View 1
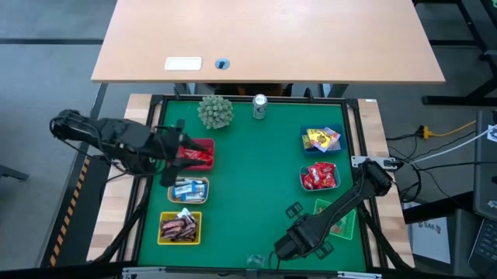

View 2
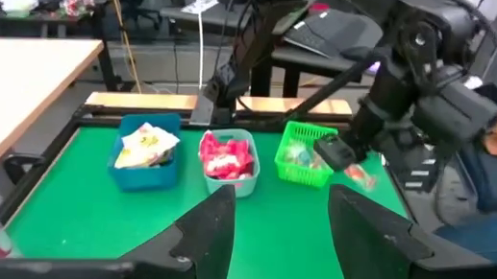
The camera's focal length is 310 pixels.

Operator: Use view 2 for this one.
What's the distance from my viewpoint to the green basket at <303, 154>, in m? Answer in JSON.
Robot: {"answer_m": 0.646}
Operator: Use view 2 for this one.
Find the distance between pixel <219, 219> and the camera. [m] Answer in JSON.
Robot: {"answer_m": 0.077}
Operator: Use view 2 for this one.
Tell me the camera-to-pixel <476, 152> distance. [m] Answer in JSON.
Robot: {"answer_m": 1.184}
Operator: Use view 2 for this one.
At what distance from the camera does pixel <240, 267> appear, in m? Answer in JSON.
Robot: {"answer_m": 0.479}
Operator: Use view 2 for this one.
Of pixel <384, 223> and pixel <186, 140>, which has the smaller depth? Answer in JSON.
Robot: {"answer": "pixel <384, 223>"}
